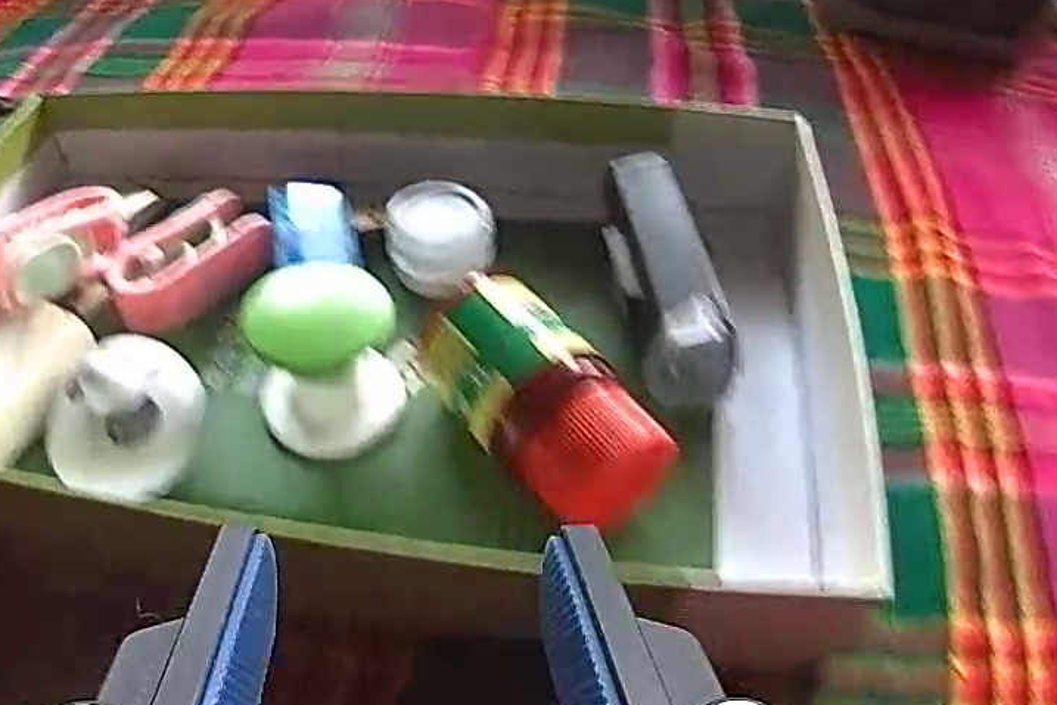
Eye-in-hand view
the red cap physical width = 2.7 centimeters
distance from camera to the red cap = 17.0 centimeters
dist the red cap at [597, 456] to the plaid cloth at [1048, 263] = 18.8 centimeters
